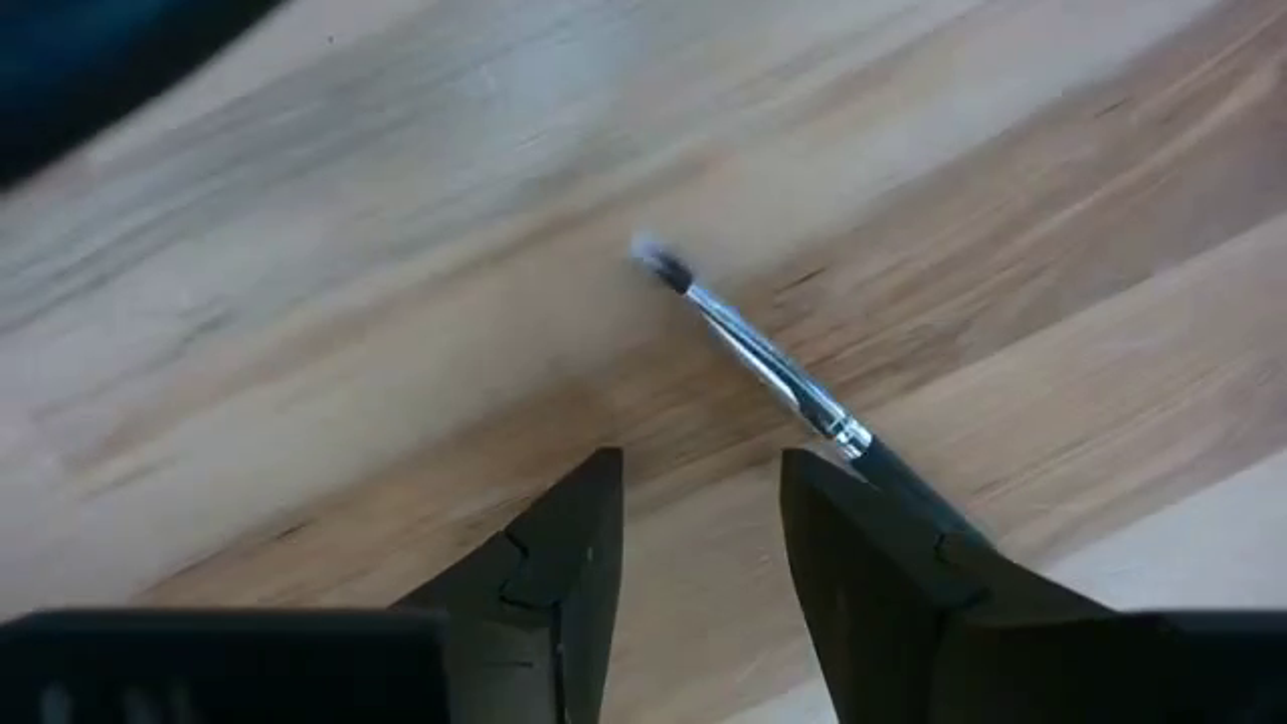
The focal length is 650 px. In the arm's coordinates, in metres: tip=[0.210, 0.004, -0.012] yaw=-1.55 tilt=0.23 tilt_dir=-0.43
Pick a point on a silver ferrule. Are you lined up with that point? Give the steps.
Silver ferrule: pixel (793, 385)
Spot straight below the gripper: (699, 467)
Error right in the image ≈ 0.016 m
Error up in the image ≈ 0.016 m
Image right, in the arm's axes = (cos(yaw), sin(yaw)) = (cos(-1.55), sin(-1.55)) = (0.021, -1.000)
Image up, in the arm's axes = (-sin(yaw), cos(yaw)) = (1.000, 0.021)
Move = error right × image right + error up × image up = 0.016 × (0.021, -1.000) + 0.016 × (1.000, 0.021) = (0.016, -0.016) m
Target = tip + move = (0.210, 0.004) + (0.016, -0.016) = (0.226, -0.012) m
Length of the move = √(0.016² + (-0.016)²) = 0.023 m
Lined up (within 0.02 m)? 0.023 ≥ 0.02, so no
